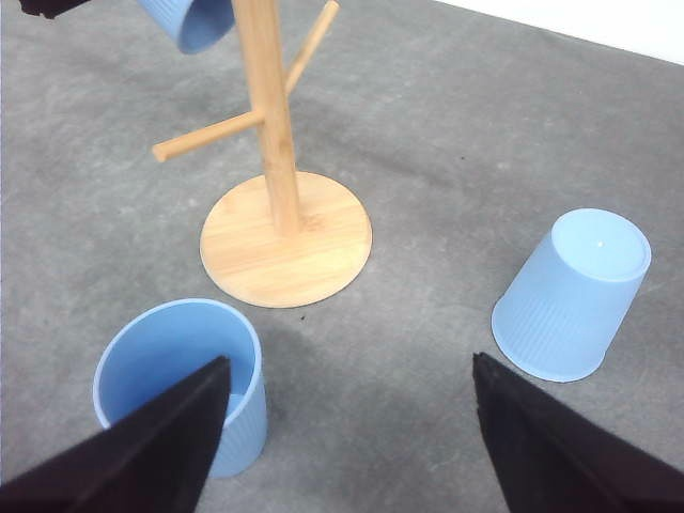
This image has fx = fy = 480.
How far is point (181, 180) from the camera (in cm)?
48.8
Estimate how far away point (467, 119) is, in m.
0.538
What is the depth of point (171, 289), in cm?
40.8
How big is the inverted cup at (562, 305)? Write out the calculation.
Actual size ~ 12.8 cm
Endpoints: (529, 373), (609, 211)
Size in pixels = sqrt((609 - 529)**2 + (373 - 211)**2) = 181 px
